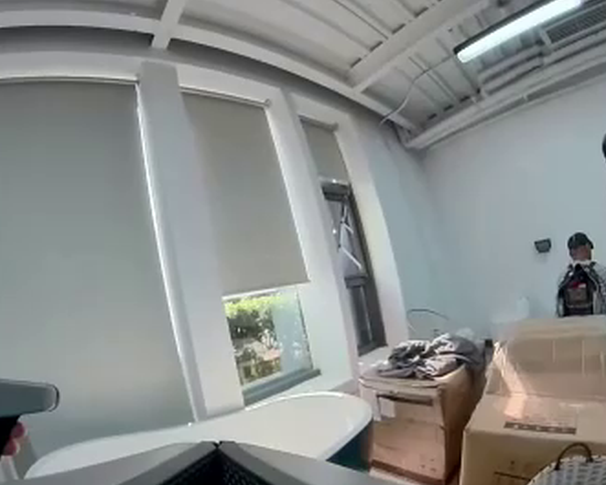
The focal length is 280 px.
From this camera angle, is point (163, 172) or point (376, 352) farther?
point (376, 352)

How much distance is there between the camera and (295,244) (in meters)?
1.918

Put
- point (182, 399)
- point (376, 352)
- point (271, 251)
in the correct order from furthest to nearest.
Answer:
point (376, 352) → point (271, 251) → point (182, 399)

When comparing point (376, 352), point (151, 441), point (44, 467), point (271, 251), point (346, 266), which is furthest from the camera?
point (346, 266)

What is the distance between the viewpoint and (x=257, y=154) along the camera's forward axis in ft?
6.325

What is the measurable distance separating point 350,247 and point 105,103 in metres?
2.170

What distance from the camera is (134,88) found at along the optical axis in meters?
1.462

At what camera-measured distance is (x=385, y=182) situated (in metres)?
2.655

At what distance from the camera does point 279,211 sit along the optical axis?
1902 mm

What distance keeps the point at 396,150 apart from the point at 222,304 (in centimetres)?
261.2

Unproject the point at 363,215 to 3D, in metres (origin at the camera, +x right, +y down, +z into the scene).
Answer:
(0.530, -0.245, 2.559)

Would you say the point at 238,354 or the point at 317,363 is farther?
the point at 317,363

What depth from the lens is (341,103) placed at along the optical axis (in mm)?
2586

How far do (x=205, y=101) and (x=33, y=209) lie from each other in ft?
4.205

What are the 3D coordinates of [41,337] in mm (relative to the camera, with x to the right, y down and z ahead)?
(-1062, 345, 768)

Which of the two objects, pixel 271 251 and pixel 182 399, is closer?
pixel 182 399

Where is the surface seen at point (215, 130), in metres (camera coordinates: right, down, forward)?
(-0.530, -0.740, 1.742)

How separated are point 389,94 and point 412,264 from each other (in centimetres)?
170.8

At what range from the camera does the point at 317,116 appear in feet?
8.148

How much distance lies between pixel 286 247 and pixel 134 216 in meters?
0.963

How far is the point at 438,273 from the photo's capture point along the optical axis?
9.638 ft

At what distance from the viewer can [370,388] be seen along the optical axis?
1261 millimetres

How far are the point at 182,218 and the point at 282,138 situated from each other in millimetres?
1114
